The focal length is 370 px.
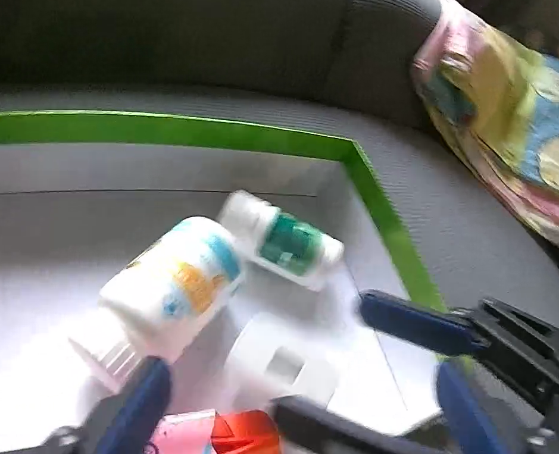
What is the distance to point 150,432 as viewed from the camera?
8.8 cm

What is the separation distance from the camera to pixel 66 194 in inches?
8.74

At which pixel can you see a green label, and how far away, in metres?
[289, 243], 0.230 metres

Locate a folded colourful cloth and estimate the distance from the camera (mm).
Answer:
(533, 130), 592 mm

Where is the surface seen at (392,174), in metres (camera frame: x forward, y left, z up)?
(0.422, -0.134, 0.065)

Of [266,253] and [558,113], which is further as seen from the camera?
[558,113]

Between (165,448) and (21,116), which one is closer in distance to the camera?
(165,448)

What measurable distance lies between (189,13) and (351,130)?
248 millimetres

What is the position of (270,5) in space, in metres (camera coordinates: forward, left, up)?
(0.381, 0.016, 0.267)

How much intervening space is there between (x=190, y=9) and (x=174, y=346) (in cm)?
35.4

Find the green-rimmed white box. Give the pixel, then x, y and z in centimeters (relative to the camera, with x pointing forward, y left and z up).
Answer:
[164, 127], at (21.1, 7.1, 6.2)

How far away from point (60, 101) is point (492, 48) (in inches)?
27.30

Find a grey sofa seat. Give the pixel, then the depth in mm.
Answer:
[474, 231], 432 mm

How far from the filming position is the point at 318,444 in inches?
3.58

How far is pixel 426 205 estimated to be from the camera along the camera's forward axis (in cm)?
41.1

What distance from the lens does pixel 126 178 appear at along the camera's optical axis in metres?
0.233

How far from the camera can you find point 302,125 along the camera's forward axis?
409 millimetres

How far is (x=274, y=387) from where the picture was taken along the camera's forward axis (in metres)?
0.150

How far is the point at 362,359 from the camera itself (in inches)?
9.34

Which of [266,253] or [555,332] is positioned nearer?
[555,332]

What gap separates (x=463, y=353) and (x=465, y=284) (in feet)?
0.789

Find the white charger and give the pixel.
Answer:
(283, 371)
